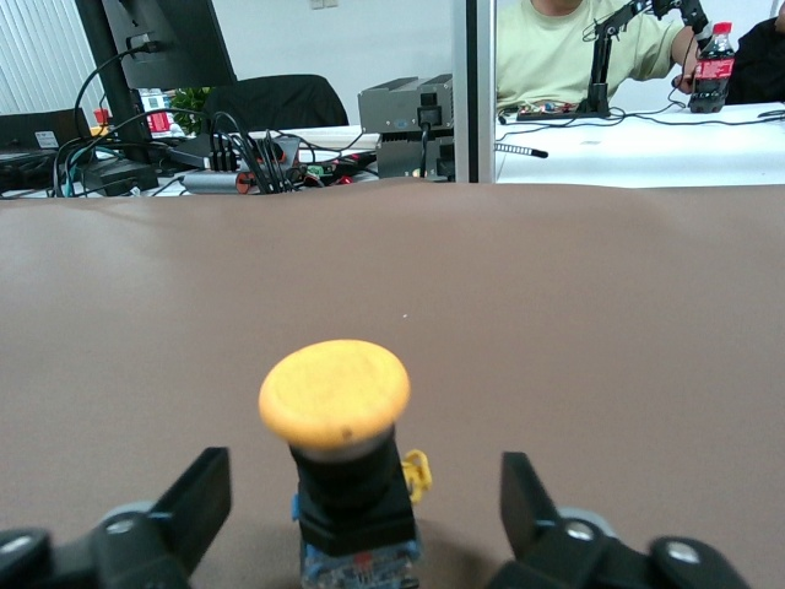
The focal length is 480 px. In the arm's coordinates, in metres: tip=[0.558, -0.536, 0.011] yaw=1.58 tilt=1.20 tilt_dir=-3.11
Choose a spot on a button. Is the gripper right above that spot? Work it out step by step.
Button: pixel (335, 392)
Going straight down, the gripper lands at: (371, 513)
Error right in the image ≈ 0.001 m
Error up in the image ≈ -0.027 m, after correcting for the viewing angle (in raw pixels, the point is above the landing spot)
Image right, in the arm's axes = (cos(yaw), sin(yaw)) = (cos(1.58), sin(1.58)) = (-0.009, 1.000)
Image up, in the arm's axes = (-sin(yaw), cos(yaw)) = (-1.000, -0.009)
Move = error right × image right + error up × image up = 0.001 × (-0.009, 1.000) + (-0.027) × (-1.000, -0.009) = (0.027, 0.001) m
Goal = tip + move = (0.558, -0.536) + (0.027, 0.001) = (0.585, -0.535) m
Length of the move = √(0.027² + 0.001²) = 0.027 m
Lined up (within 0.02 m)? 0.027 ≥ 0.02, so no
